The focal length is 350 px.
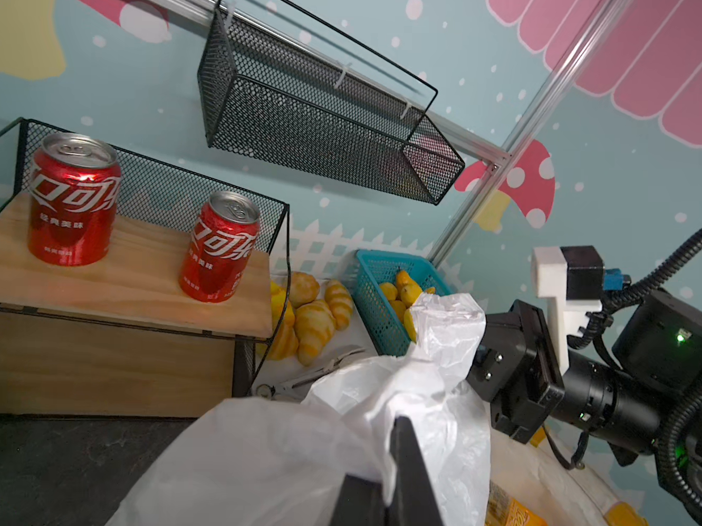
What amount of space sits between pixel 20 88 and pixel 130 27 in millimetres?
138

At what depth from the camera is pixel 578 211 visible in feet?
2.260

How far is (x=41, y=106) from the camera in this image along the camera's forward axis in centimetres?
44.8

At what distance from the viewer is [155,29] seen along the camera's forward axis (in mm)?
438

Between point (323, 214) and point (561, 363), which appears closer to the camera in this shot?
point (561, 363)

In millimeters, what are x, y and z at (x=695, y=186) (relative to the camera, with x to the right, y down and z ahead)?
(585, -121, 538)

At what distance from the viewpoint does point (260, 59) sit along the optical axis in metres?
0.464

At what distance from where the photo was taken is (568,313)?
255mm

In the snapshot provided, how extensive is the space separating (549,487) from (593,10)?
82.5cm

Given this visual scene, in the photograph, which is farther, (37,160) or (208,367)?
(208,367)

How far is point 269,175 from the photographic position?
628 millimetres

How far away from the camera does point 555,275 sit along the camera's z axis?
0.243 metres

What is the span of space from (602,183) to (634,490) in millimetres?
521

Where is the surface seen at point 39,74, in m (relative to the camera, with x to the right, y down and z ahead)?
(-0.354, -0.204, 0.428)

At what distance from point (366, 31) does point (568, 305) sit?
0.481 m

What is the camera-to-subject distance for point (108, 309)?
38.1 cm

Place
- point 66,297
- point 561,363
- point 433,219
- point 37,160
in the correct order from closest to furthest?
point 561,363, point 37,160, point 66,297, point 433,219

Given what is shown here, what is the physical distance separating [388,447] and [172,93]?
1.770ft

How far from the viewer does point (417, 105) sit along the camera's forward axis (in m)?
0.643

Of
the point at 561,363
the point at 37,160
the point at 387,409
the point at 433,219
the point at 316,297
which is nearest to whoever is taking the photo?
the point at 387,409

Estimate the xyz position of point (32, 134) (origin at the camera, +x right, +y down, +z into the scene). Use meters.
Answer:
(-0.340, -0.131, 0.409)

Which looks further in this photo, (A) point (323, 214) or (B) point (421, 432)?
(A) point (323, 214)

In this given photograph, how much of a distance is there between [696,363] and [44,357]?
66.0 cm
